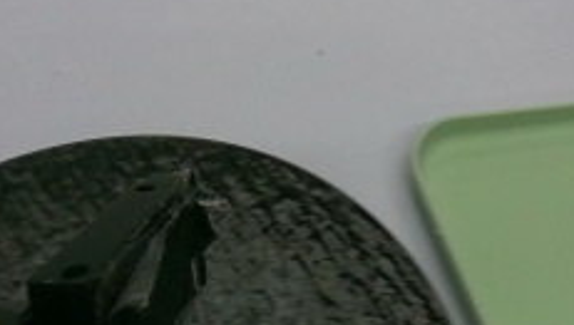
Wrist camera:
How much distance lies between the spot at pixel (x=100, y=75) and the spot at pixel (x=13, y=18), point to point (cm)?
5.9
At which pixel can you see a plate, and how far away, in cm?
(x=306, y=296), 20.0cm
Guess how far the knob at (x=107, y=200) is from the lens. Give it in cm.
can't see any knob
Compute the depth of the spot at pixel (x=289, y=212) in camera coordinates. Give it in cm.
21.6
